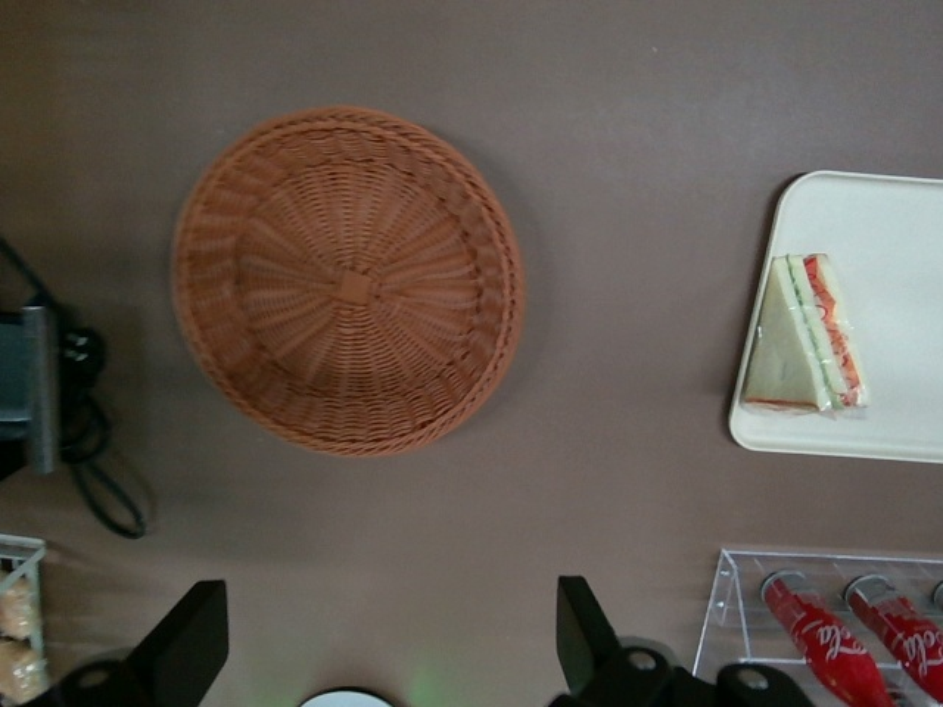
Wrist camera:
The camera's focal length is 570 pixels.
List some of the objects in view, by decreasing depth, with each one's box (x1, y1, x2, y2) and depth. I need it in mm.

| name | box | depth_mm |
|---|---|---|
| red soda bottle | [844, 574, 943, 701] | 548 |
| red soda bottle | [760, 570, 894, 707] | 523 |
| round wicker basket | [174, 108, 523, 455] | 522 |
| white tray | [729, 171, 943, 462] | 513 |
| wrapped sandwich | [744, 253, 869, 411] | 473 |

